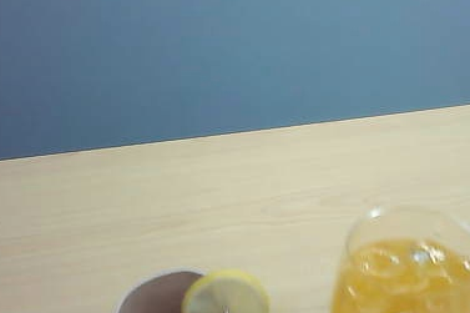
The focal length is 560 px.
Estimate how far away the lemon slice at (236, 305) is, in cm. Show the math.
Real size ~ 5.8 cm
Endpoints: (183, 299), (270, 309)
Size in pixels = sqrt((270 - 183)**2 + (309 - 299)**2) = 88 px
Depth = focal length * real size / size in pixels = 560 * 5.8 / 88 = 36.9 cm
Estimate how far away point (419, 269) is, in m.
0.296
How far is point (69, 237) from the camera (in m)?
0.588
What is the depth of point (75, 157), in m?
0.726
